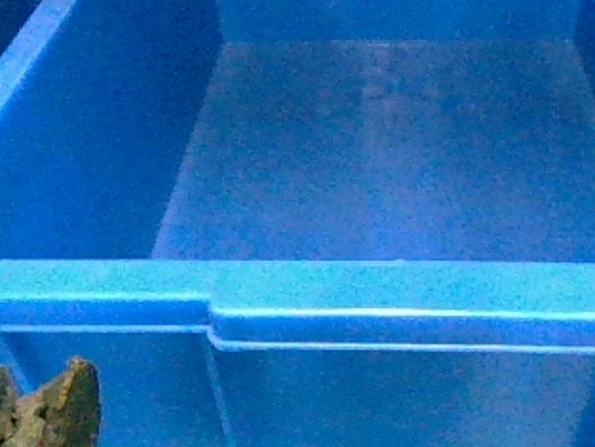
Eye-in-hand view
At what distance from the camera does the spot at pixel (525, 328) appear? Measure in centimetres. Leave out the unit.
20.3
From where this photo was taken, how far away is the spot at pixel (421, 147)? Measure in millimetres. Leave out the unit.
553
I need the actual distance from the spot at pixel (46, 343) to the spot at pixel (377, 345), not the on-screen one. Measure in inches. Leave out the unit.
4.6
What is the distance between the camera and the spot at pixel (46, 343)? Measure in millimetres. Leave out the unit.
259
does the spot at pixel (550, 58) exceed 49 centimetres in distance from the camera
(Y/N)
Y
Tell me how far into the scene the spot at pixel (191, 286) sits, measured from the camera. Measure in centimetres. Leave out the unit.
21.6
